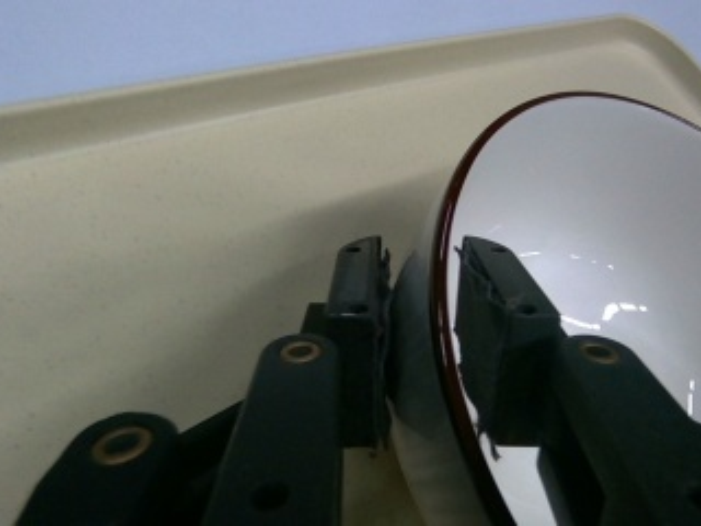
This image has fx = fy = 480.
Do you think pixel column 1, row 371 or pixel column 559, row 481 is closer to the camera?
(A) pixel column 559, row 481 (B) pixel column 1, row 371
=> (A) pixel column 559, row 481
What's the distance from my viewpoint to pixel column 579, row 71?
(A) 10.8 cm (B) 96.6 cm (C) 46.5 cm (D) 22.4 cm
=> (D) 22.4 cm
Is pixel column 577, row 397 further back in the scene than pixel column 66, row 36?
(A) No (B) Yes
=> (A) No
Which is closer: pixel column 542, row 378, pixel column 612, row 321?
(A) pixel column 612, row 321 (B) pixel column 542, row 378
=> (B) pixel column 542, row 378
